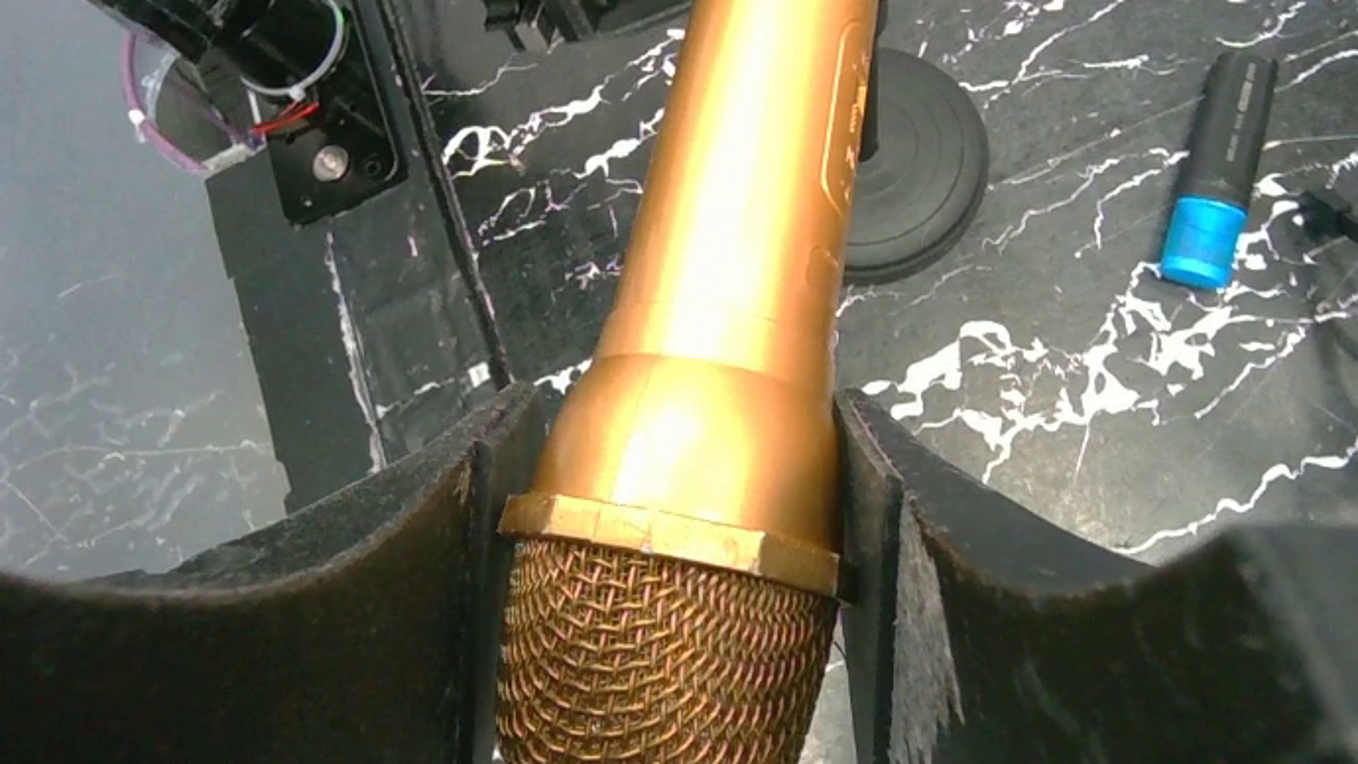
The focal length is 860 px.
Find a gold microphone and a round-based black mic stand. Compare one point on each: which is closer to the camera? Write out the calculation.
Gold microphone: pixel (674, 522), depth ≈ 10.3 cm
Round-based black mic stand: pixel (922, 172), depth ≈ 37.5 cm
Comparison: 10.3 < 37.5
Closer to the camera: gold microphone
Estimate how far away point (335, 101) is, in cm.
45.5
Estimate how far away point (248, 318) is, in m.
0.441
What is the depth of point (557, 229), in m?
0.418
